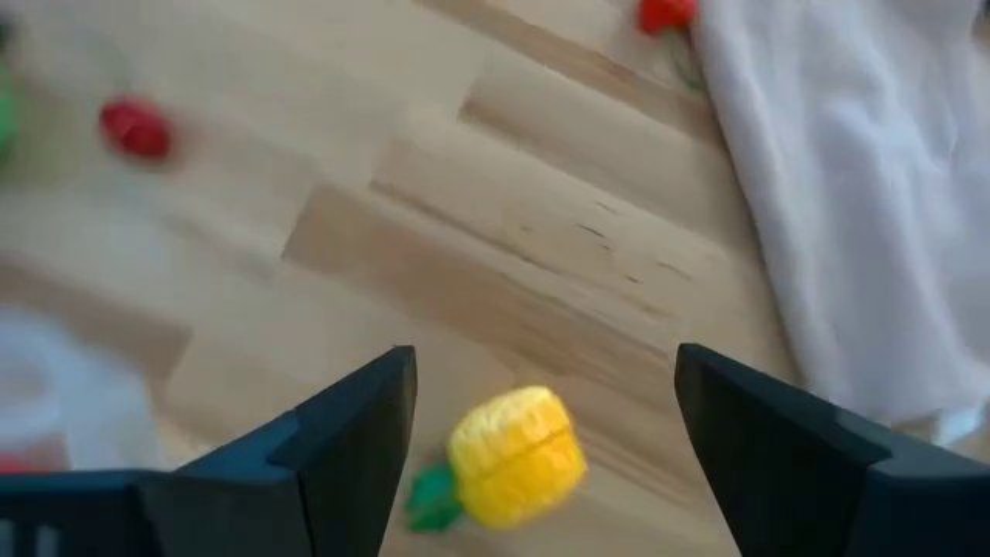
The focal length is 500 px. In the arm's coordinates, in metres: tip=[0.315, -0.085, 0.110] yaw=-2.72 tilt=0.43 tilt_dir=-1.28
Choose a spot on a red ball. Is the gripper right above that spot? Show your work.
Red ball: pixel (135, 124)
Going straight down, the gripper lands at: (508, 339)
Offset right in the picture ≈ -0.155 m
Offset up in the picture ≈ 0.088 m
Picture right, in the arm's axes = (cos(yaw), sin(yaw)) = (cos(-2.72), sin(-2.72)) = (-0.912, -0.409)
Picture up, in the arm's axes = (-sin(yaw), cos(yaw)) = (0.409, -0.912)
Move = offset right × picture right + offset up × picture up = -0.155 × (-0.912, -0.409) + 0.088 × (0.409, -0.912) = (0.177, -0.017) m
Goal = tip + move = (0.315, -0.085) + (0.177, -0.017) = (0.492, -0.102) m
Length of the move = √(0.177² + (-0.017)²) = 0.178 m
Lined up (within 0.02 m)? 0.178 ≥ 0.02, so no
